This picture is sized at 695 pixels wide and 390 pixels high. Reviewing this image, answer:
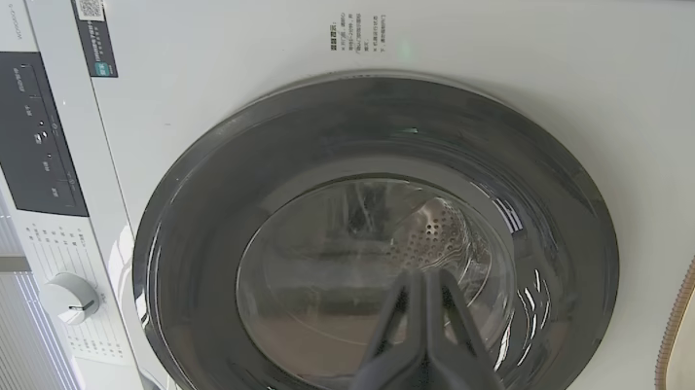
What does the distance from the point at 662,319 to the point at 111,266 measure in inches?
23.56

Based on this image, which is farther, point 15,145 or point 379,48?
point 15,145

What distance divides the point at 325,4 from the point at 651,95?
29.0cm

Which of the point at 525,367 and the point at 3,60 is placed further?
the point at 525,367

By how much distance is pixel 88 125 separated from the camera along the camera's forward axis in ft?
1.471

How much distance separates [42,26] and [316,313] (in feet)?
1.214

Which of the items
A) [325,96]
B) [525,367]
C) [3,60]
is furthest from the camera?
[525,367]

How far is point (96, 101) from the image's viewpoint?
437mm

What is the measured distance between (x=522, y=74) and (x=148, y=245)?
0.362m

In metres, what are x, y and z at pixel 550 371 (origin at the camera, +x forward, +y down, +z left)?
(0.500, 0.193, -0.220)

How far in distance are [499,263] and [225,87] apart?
1.026ft

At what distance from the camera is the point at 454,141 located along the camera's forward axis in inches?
14.71

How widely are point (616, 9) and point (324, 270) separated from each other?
14.65 inches

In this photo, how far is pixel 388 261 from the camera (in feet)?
1.707

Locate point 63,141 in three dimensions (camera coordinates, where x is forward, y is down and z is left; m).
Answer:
(0.460, -0.048, 0.253)

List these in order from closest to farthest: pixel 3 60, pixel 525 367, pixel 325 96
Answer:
pixel 325 96 < pixel 3 60 < pixel 525 367

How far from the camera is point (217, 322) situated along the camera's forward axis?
52.1cm

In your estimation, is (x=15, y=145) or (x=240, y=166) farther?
(x=15, y=145)

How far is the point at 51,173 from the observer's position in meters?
0.478

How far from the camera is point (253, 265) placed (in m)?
0.504

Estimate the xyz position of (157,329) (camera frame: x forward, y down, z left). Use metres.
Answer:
(0.504, 0.134, 0.190)

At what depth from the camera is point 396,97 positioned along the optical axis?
1.238 feet

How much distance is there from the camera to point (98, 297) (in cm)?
53.7
